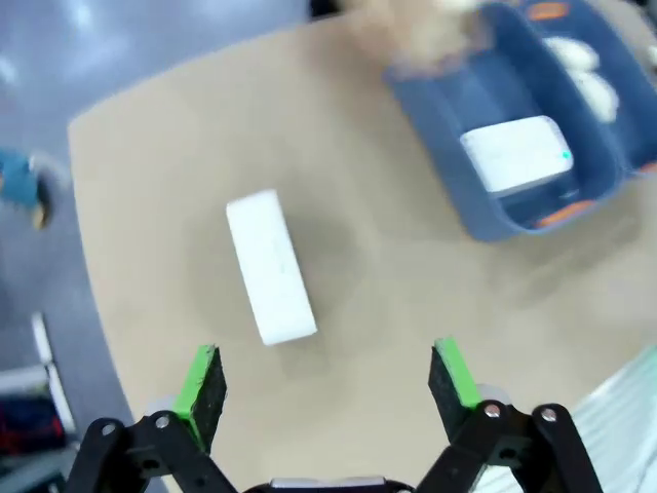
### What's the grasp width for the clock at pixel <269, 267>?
5 centimeters

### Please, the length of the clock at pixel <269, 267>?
13 centimeters

